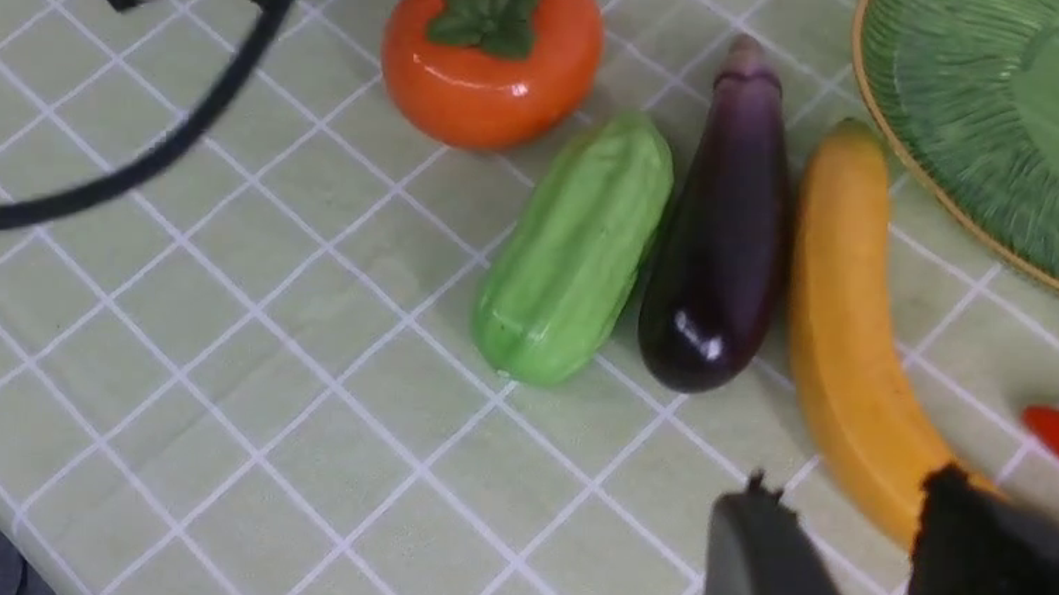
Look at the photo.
dist the long yellow banana at column 844, row 311 to the dark purple eggplant at column 724, row 227, in centimeters? A rough figure will do. Reply in plain English.
Answer: Around 5 cm, point to point.
What would you say the width of the dark purple eggplant at column 724, row 227 is, in centimeters? A rough figure will do. Reply in plain English.
Answer: Around 4 cm across.
What's the camera's distance to the dark purple eggplant at column 724, row 227, in centimeters? A rough figure will do. Reply in plain English.
Answer: 46 cm, roughly.
Estimate how far from the lens the long yellow banana at column 844, row 311 is. [centimeters] A rough figure will do. Reply in plain English.
Answer: Somewhere near 45 cm.
